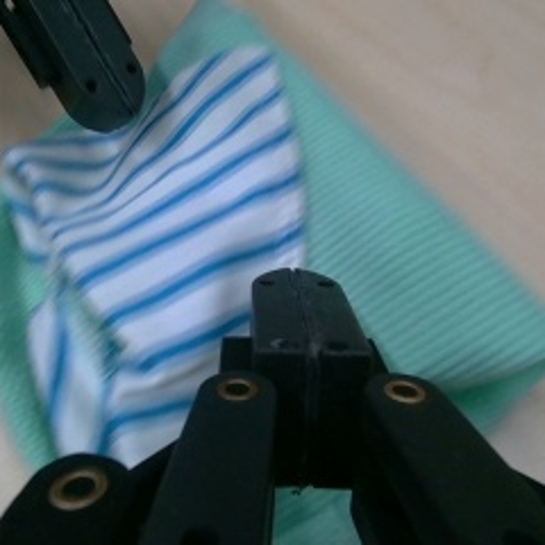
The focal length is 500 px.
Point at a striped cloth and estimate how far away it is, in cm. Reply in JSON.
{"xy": [157, 205], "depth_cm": 16.7}
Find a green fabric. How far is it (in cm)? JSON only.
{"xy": [462, 328], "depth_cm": 10.9}
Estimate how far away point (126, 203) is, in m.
0.17
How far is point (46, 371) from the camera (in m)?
0.14
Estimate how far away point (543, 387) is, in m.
0.13
